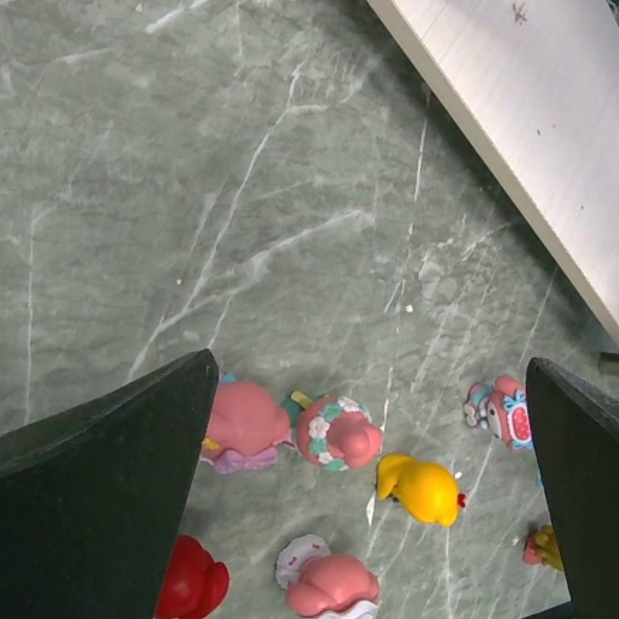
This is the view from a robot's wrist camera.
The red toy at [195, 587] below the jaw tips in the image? yes
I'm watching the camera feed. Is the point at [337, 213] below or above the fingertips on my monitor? above
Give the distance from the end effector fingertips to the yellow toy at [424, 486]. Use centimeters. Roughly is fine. 23
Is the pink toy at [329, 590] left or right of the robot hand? left
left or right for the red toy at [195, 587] left
